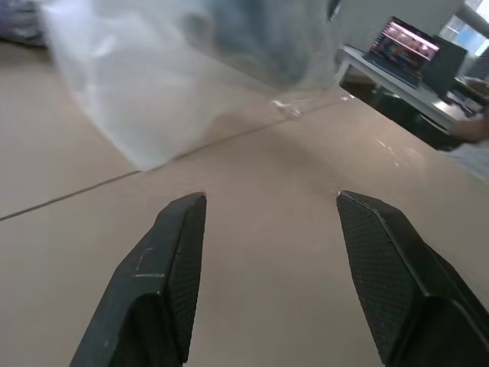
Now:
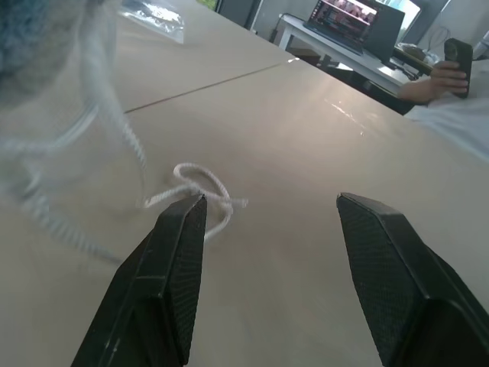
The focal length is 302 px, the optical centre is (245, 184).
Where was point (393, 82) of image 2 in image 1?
[446, 117]
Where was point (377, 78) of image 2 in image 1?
[430, 112]
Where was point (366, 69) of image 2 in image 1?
[420, 103]
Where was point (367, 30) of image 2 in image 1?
[426, 64]
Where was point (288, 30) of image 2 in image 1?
[347, 60]
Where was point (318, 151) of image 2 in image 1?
[356, 175]
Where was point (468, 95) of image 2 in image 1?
out of view
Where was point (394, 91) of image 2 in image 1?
[446, 126]
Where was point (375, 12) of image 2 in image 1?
[437, 48]
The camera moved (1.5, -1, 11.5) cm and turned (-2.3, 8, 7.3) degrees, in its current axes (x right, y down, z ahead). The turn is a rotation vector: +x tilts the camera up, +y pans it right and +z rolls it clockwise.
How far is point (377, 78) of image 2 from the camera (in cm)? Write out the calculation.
Same point in image 1: (430, 112)
Lens distortion: small
With the camera's turn undone = (430, 112) rotated by (2.3, -8, -7.3) degrees = (368, 85)
Disparity in x = 368 - 377 = -9 px, too small to triangulate
Depth: about 115.2 cm
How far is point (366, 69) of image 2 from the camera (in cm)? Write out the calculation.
Same point in image 1: (420, 103)
Lens distortion: small
With the camera's turn undone = (420, 103) rotated by (2.3, -8, -7.3) degrees = (358, 78)
Disparity in y = 78 - 69 = 9 px, too small to triangulate
Depth: about 116.9 cm
